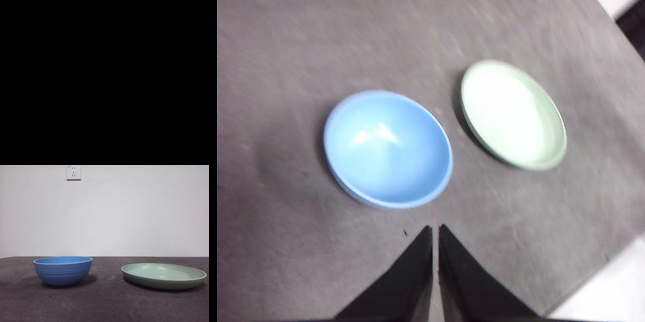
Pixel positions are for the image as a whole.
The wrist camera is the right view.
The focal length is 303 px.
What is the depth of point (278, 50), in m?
0.371
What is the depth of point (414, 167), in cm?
36.2
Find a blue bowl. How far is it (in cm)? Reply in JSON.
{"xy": [388, 149], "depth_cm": 36.5}
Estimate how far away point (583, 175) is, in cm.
52.6
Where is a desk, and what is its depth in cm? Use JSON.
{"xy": [278, 60], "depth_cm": 36.5}
